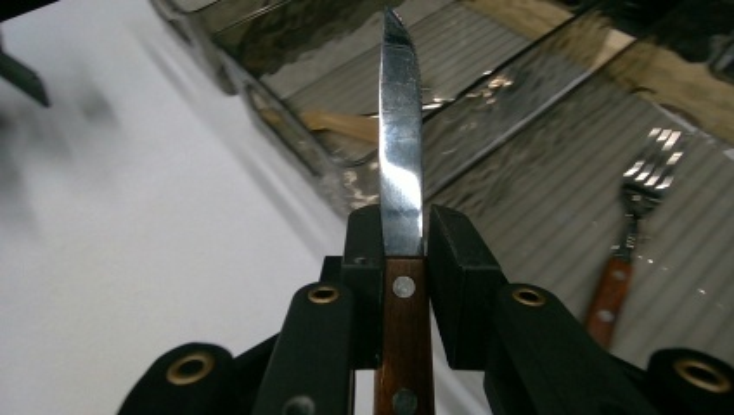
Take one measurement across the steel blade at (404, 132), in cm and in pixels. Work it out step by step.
Actual size ~ 1.1 cm
Opposite edges: (379, 132), (419, 132)
Size in pixels = 419 - 379 = 40 px
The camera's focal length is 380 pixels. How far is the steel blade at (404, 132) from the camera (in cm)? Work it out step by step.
Distance from the camera = focal length * actual size / size in pixels = 380 * 1.1 / 40 = 10.5 cm
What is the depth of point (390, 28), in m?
0.134
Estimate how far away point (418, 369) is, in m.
0.076
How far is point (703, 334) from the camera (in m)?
0.198
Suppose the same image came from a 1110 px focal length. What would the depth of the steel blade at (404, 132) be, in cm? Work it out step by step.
Distance from the camera = focal length * actual size / size in pixels = 1110 * 1.1 / 40 = 30.5 cm
